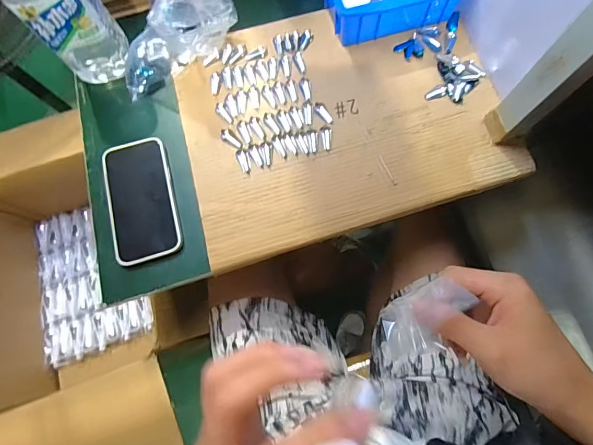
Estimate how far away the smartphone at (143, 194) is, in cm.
50.6
